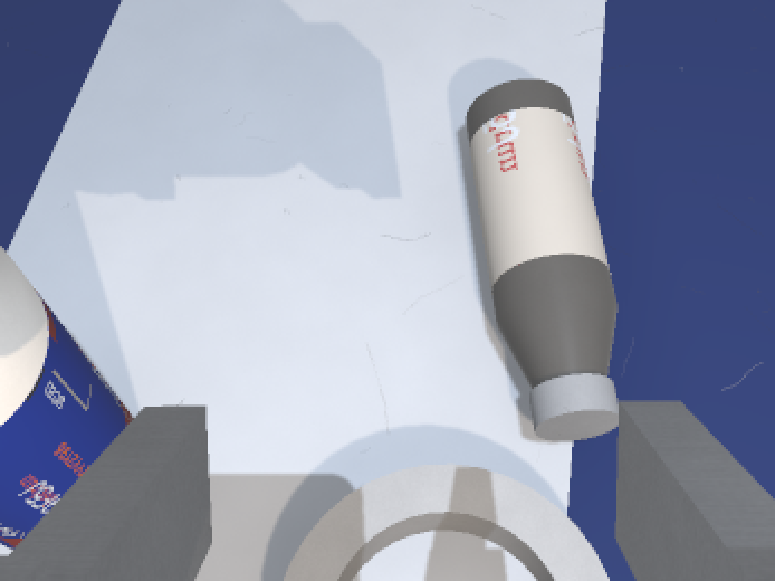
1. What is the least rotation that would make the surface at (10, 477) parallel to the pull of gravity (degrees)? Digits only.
0
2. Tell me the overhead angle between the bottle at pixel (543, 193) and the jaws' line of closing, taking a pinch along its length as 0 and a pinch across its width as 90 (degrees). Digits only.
85
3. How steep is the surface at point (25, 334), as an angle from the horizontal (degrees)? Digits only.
89
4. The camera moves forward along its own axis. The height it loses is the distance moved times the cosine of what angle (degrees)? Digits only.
29
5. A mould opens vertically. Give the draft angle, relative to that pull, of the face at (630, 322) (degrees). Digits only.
90
